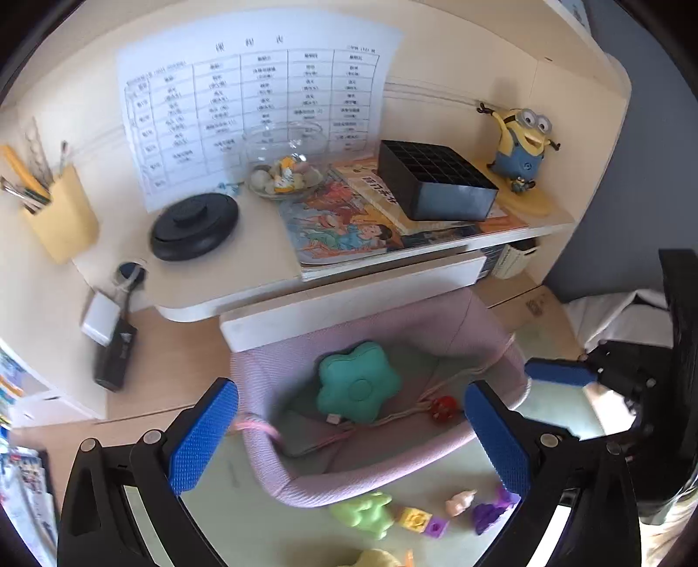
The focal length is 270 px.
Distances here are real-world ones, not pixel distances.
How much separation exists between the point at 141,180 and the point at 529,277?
2.140ft

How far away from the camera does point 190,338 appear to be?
0.32 meters

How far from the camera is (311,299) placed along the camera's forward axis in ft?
0.65

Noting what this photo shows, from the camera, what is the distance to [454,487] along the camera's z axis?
0.22 metres

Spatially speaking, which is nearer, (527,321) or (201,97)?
(201,97)

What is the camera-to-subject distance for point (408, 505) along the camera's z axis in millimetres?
204

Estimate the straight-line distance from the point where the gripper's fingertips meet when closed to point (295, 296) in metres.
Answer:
0.08

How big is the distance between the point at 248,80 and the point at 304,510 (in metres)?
0.44

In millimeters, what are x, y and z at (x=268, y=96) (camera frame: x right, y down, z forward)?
(-83, -213, 219)

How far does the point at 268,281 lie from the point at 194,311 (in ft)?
0.20

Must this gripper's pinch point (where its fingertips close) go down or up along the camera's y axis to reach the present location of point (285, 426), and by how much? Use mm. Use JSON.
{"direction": "down", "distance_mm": 106}

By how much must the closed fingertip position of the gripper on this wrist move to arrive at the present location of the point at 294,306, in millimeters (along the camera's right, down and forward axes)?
(-38, -26, 66)

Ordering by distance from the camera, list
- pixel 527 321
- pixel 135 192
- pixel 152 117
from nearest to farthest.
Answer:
pixel 152 117 < pixel 135 192 < pixel 527 321

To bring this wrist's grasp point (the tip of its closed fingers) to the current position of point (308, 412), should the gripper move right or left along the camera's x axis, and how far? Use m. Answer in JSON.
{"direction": "left", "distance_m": 0.042}

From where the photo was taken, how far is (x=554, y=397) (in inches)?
11.25

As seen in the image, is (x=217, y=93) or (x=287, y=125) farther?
(x=287, y=125)

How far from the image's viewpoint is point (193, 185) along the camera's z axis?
26.7 centimetres

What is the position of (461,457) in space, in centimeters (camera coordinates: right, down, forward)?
(12.8, 18.0, 23.8)

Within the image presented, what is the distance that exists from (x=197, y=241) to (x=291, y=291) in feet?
0.31

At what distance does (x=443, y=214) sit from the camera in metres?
0.24

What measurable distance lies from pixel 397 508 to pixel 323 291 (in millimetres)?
227

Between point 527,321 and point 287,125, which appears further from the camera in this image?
point 527,321

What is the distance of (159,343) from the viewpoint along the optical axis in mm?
309

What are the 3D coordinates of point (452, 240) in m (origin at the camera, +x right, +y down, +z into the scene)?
(0.096, -0.050, 0.228)

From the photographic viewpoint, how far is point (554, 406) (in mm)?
277

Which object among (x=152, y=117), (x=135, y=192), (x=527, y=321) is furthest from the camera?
(x=527, y=321)

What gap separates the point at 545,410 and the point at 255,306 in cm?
39.7
